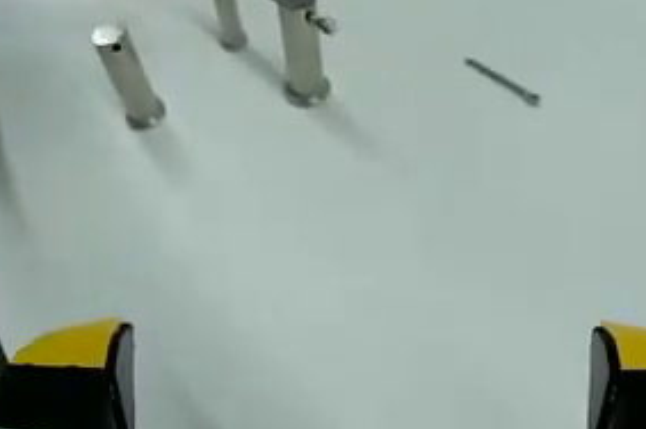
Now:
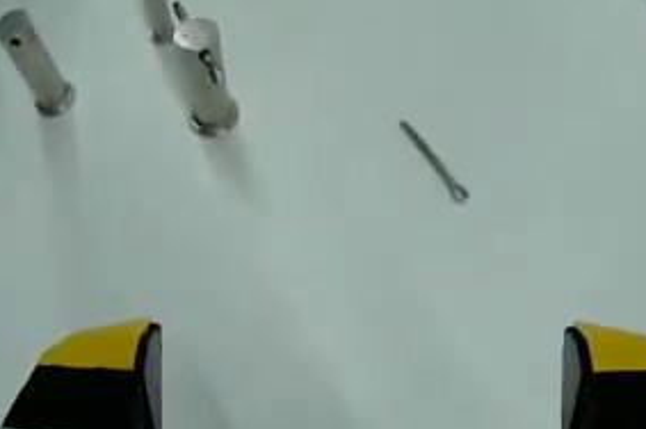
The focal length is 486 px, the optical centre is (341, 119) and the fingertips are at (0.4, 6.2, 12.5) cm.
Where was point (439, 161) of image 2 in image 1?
[509, 80]
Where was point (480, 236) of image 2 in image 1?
[561, 127]
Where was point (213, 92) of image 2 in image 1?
[311, 61]
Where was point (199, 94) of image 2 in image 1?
[296, 68]
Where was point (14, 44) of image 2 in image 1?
[115, 50]
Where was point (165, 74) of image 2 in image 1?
[249, 69]
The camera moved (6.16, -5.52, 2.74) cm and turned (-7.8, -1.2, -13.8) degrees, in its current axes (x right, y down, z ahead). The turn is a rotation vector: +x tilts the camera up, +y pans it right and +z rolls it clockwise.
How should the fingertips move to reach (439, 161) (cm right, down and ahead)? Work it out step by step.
In image 1: (509, 80)
Lens distortion: small
With the camera's turn undone = (509, 80) rotated by (7.8, 1.2, 13.8) degrees = (536, 56)
Disparity in y = 56 - 161 = -105 px
Pixels from centre = 56 - 119 = -63 px
Depth = (focal length * move down - pixels from centre * move ahead) / disparity = (486 * (-5.52) - (-63) * 2.74) / (-105) = (-2682.72 - (-172.62)) / (-105) = -2510.1 / (-105) = 23.9 cm
Right of the camera = (x - centre x) * depth / focal length = (439 - 341) * 23.9 / 486 = 4.8 cm
Down from the camera = (y - centre y) * depth / focal length = (161 - 119) * 23.9 / 486 = 2.1 cm
From the fingertips = (right, down, depth) - fingertips = (4.8, 2.1, 23.9) - (0.4, 6.2, 12.5) = (4.4, -4.1, 11.4) cm
Would the fingertips close on that exact spot? no
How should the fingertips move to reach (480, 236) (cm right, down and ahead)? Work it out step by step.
In image 1: (561, 127)
Lens distortion: large, but it has little effect on this depth
With the camera's turn undone = (561, 127) rotated by (7.8, 1.2, 13.8) degrees = (573, 115)
Disparity in y = 115 - 236 = -121 px
Pixels from centre = 115 - 119 = -4 px
Depth = (focal length * move down - pixels from centre * move ahead) / disparity = (486 * (-5.52) - (-4) * 2.74) / (-121) = (-2682.72 - (-10.96)) / (-121) = -2671.76 / (-121) = 22.1 cm
Right of the camera ≈ 6.7 cm
Down from the camera ≈ 5.6 cm
From the fingertips = (right, down, depth) - fingertips = (6.7, 5.6, 22.1) - (0.4, 6.2, 12.5) = (6.3, -0.6, 9.6) cm
Would the fingertips close on that exact spot? no
